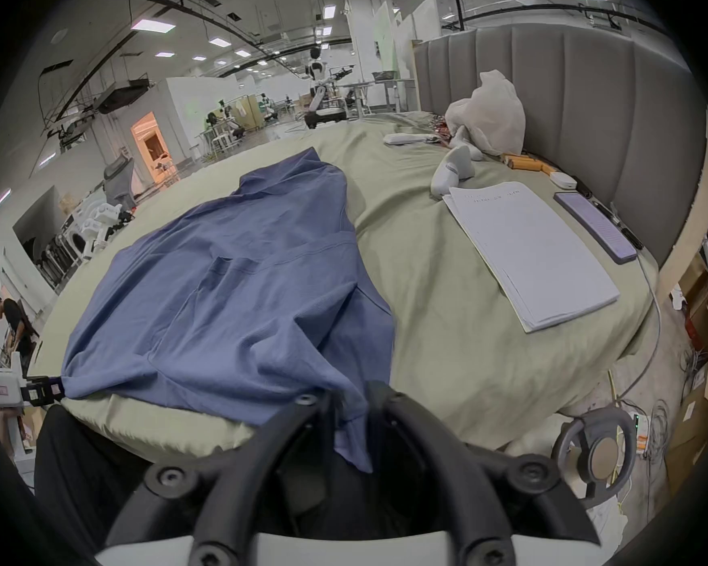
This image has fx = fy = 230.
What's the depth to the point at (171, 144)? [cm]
427.3 centimetres.
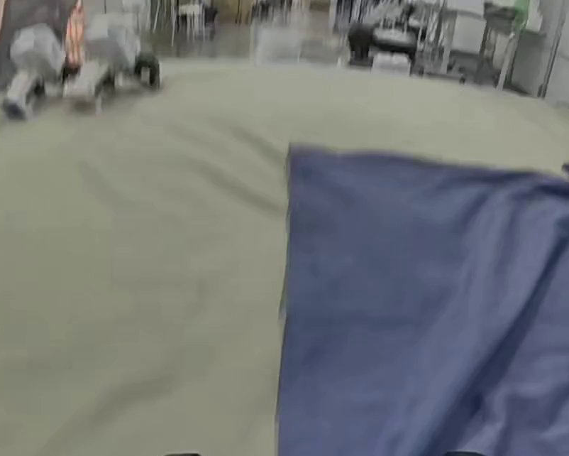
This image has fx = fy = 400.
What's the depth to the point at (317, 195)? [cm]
40.2 centimetres.
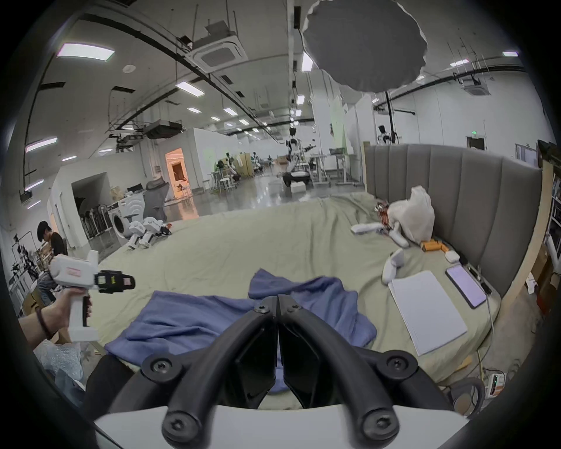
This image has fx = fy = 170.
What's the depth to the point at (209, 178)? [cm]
654.5 centimetres.
